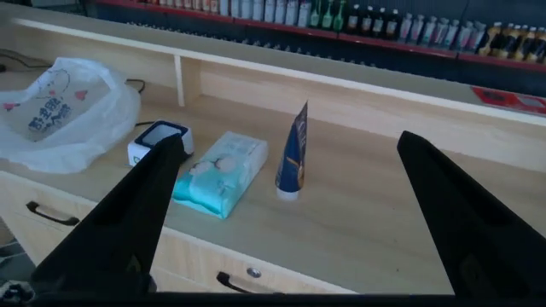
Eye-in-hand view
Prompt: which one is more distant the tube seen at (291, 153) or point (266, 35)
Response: point (266, 35)

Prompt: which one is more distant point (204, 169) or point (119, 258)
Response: point (204, 169)

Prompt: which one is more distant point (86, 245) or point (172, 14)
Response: point (172, 14)

